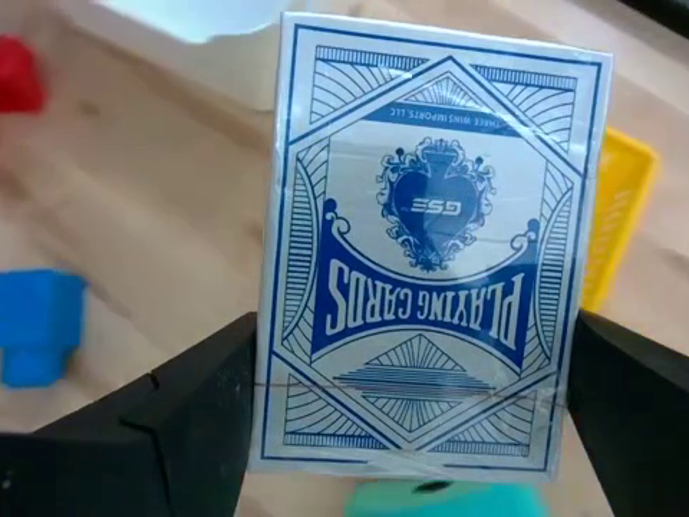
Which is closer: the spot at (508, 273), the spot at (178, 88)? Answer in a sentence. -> The spot at (508, 273) is closer.
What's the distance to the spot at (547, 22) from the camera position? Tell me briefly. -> 31.0 cm, roughly.
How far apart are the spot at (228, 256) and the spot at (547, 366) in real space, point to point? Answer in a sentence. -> I'd say 21.8 cm.
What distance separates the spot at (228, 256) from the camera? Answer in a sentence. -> It's roughly 27.9 cm from the lens.
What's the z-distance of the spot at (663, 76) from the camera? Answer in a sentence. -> Its depth is about 29.5 cm.
